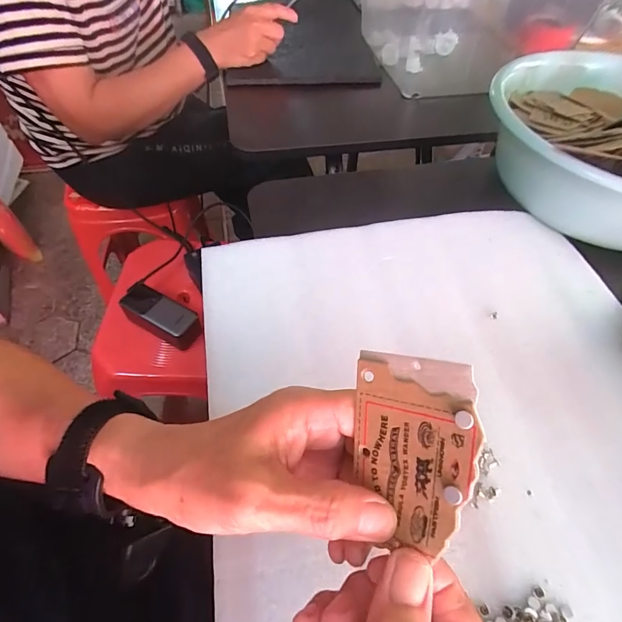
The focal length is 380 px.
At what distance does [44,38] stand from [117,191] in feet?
1.105

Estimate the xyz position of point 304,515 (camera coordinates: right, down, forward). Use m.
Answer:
(-0.003, 0.083, 0.153)

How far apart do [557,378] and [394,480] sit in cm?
21.5

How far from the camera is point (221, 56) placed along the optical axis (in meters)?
0.607

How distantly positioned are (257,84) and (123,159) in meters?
0.346

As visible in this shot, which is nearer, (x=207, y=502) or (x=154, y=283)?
(x=207, y=502)

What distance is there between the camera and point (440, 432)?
0.157m

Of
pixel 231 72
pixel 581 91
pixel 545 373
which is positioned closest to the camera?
pixel 545 373

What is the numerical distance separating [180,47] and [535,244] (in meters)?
0.594

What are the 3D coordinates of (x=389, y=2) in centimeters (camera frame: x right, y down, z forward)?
(16.7, -65.7, 80.4)

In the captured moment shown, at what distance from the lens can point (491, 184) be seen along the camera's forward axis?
0.482 m

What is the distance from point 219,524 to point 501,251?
347mm

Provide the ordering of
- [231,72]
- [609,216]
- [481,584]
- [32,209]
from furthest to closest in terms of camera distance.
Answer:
[32,209], [231,72], [609,216], [481,584]

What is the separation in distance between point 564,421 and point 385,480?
0.199 metres

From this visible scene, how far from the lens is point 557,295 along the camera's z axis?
0.351m

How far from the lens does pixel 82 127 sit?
0.604 metres

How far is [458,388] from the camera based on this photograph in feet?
0.506

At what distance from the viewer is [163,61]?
0.595m

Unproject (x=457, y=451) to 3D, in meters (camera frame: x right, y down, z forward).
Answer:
(0.059, 0.056, 0.152)

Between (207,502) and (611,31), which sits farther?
(611,31)

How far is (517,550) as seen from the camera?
235 millimetres

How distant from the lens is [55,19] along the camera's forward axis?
522 millimetres

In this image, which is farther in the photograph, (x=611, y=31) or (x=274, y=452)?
(x=611, y=31)
